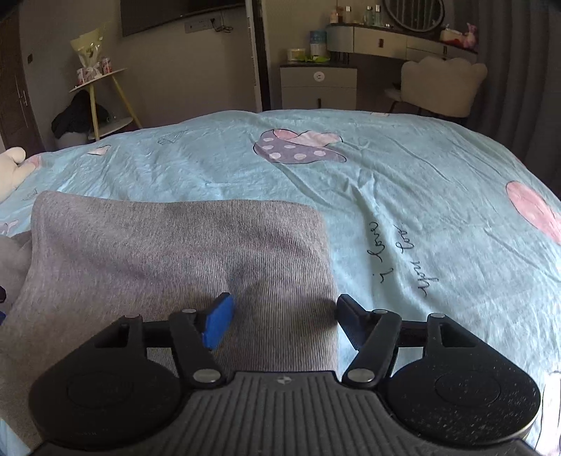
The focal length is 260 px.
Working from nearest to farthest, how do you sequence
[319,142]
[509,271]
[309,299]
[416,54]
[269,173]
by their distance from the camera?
[309,299], [509,271], [269,173], [319,142], [416,54]

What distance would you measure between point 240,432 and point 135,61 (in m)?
2.112

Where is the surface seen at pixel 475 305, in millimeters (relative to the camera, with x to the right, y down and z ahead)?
(150, 52, 162)

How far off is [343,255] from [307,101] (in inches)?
48.20

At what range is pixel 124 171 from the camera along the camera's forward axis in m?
0.349

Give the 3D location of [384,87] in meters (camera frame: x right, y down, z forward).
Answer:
(0.556, -0.841, 1.210)

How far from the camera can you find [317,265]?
0.166 metres

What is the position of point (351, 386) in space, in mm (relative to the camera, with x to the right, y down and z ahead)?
(16, 35, 55)

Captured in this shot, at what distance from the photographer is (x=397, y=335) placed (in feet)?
0.254

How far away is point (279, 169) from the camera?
323mm

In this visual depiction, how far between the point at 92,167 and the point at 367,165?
48.6 cm

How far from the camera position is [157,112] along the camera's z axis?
160.3 cm

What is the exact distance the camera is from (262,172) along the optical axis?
31.9 cm

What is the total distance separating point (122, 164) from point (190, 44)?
5.051 feet

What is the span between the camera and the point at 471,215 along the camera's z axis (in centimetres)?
23.7

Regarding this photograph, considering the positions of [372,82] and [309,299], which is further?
[372,82]

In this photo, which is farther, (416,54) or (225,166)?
(416,54)

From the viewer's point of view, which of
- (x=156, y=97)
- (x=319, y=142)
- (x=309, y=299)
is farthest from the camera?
(x=156, y=97)

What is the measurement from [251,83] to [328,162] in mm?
1505

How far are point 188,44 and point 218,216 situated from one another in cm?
179.8

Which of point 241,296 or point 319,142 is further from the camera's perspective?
point 319,142

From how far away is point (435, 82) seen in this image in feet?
2.880

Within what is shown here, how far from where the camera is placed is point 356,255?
22.1 cm
